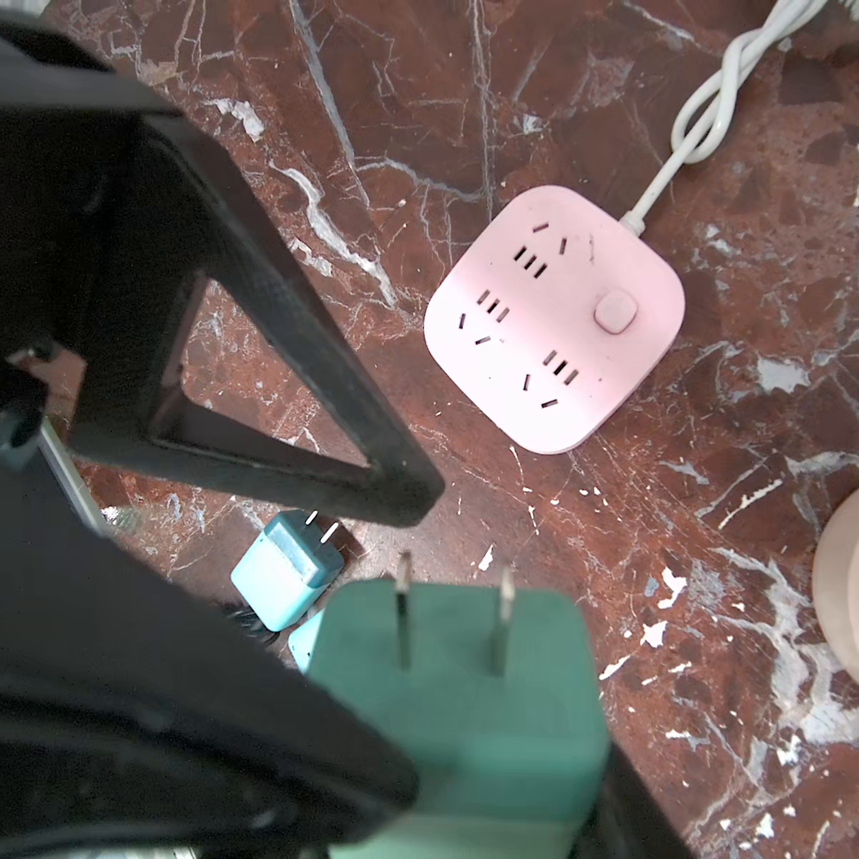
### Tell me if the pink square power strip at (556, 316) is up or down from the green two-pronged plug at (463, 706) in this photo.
up

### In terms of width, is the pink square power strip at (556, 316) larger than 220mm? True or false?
false

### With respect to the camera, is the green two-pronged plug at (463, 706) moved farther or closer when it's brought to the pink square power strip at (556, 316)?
farther

